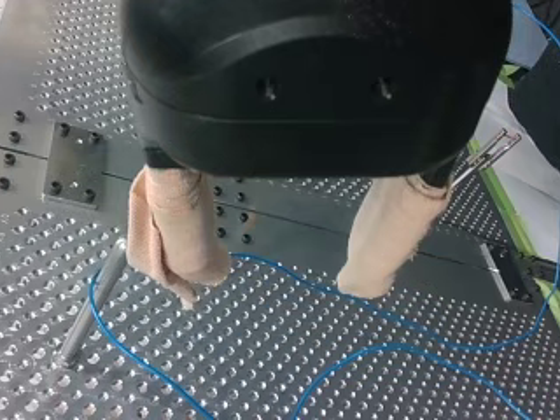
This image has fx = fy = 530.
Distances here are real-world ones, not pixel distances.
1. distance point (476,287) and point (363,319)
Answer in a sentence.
I get 9.3 inches.
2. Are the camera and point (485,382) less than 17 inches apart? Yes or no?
no
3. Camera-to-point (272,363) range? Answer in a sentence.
It's about 19.4 inches away.
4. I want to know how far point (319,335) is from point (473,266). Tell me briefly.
Around 13.1 inches.
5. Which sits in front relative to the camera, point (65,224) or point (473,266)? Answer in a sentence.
That would be point (65,224).
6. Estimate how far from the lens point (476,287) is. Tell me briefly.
About 29.3 inches from the camera.
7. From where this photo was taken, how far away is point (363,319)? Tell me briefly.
23.2 inches from the camera.
